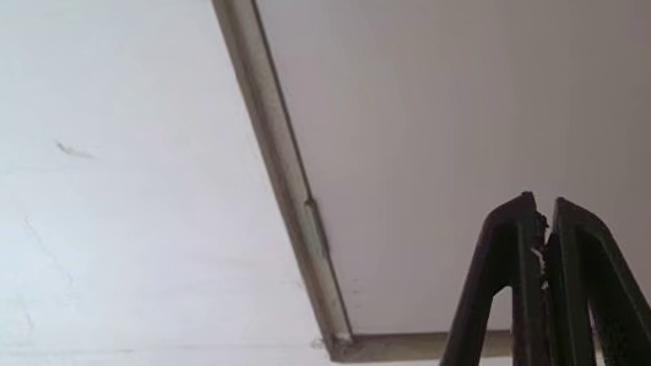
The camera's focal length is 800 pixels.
[INFO] camera-to-spot at (571, 100) distance (cm): 91.7
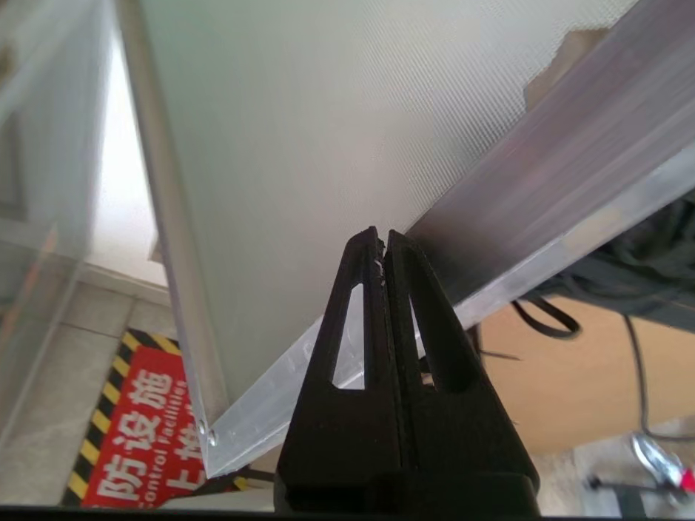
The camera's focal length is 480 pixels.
[INFO] camera-to-spot at (166, 467) distance (cm): 116.6
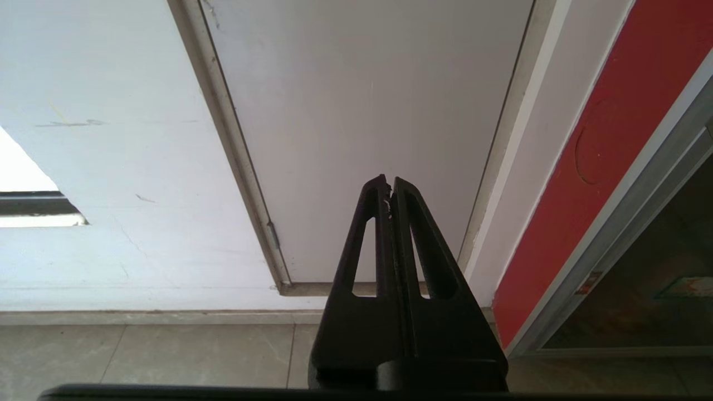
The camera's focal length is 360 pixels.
[INFO] camera-to-spot at (261, 126) distance (cm): 71.7
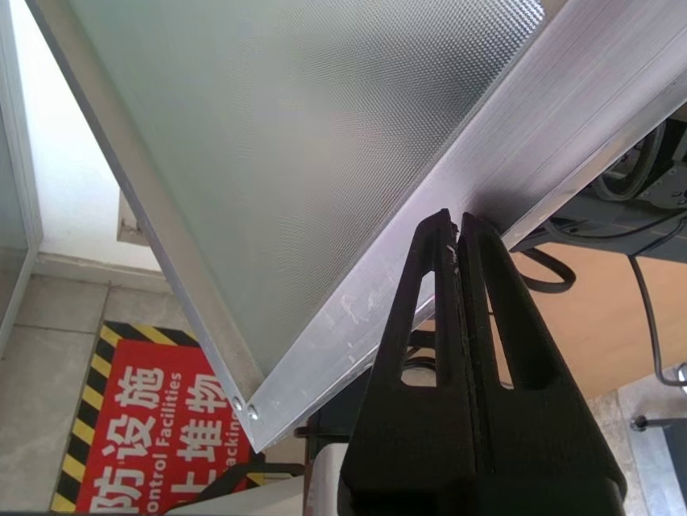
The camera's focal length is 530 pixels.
[INFO] camera-to-spot at (43, 113) distance (cm): 87.4
